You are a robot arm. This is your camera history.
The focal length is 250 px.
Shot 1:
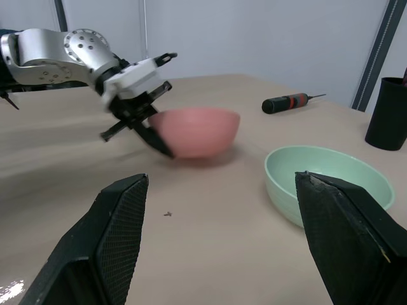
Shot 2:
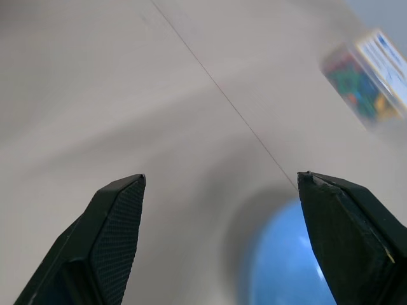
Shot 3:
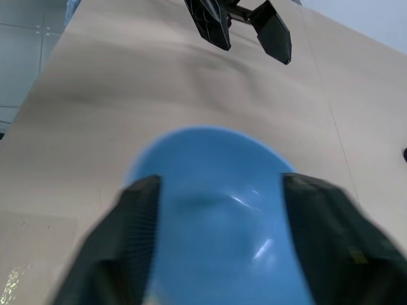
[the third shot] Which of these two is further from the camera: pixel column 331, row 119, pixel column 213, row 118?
Pixel column 331, row 119 is deeper.
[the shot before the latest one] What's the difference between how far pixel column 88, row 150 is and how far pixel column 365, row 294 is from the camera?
Something like 13.4 cm.
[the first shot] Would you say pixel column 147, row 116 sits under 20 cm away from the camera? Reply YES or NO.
NO
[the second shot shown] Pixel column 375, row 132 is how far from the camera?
That's 38.2 cm.
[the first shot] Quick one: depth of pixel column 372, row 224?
It's 6.1 cm away.
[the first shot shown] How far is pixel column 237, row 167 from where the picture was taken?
Estimated at 37.0 cm.
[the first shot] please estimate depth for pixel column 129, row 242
Depth: 7.7 cm.
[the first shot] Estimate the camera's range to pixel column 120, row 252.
Close to 6.9 cm.
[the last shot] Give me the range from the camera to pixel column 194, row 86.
Estimated at 30.7 cm.
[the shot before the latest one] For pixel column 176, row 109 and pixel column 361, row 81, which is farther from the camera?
That's pixel column 361, row 81.
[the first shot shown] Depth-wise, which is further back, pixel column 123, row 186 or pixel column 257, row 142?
Pixel column 257, row 142 is further.
